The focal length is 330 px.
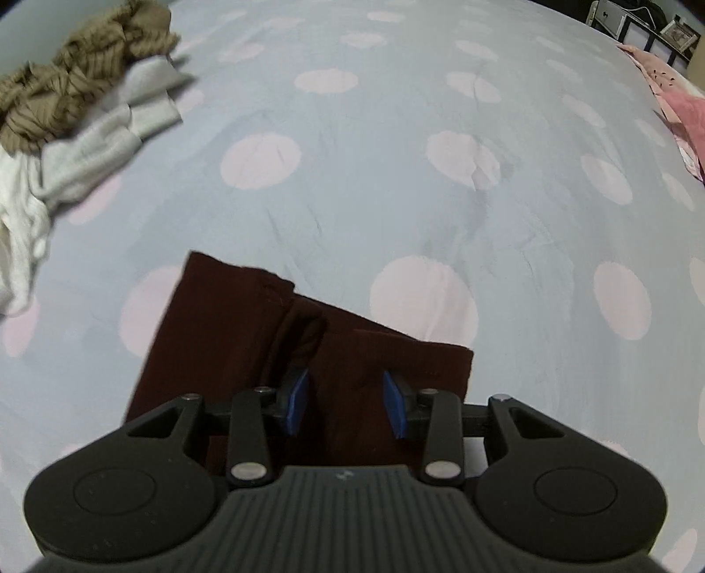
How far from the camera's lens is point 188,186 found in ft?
0.803

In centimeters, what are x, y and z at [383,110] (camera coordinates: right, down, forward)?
(3.4, -18.0, 28.1)

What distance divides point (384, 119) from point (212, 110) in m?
0.183

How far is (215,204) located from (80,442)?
21.0cm

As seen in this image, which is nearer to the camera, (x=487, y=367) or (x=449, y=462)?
(x=449, y=462)

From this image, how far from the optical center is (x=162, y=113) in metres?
0.277

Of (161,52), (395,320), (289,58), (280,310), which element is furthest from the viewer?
(289,58)

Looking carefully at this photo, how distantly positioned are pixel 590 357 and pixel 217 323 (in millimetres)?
238

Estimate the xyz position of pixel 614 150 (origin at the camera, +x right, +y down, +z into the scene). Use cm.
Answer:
(32.5, -17.9, 27.3)

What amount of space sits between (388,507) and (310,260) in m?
0.178

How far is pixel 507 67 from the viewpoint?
339 millimetres

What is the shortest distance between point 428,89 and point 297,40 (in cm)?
22.8

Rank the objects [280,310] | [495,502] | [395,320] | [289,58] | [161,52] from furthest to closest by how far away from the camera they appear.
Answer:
[289,58]
[161,52]
[395,320]
[280,310]
[495,502]

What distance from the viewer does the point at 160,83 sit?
282mm

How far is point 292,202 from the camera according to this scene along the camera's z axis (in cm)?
23.4

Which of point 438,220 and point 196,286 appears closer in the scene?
point 196,286

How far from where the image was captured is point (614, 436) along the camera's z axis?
0.510 feet

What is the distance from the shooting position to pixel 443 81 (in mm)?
310

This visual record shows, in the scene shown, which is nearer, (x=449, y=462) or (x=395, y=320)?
(x=449, y=462)

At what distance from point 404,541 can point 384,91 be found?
1.185 ft

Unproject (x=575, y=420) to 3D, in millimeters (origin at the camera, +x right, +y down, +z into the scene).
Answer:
(145, 78, 164)

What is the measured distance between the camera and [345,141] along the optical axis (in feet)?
0.858

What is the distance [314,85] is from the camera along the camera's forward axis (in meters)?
0.305
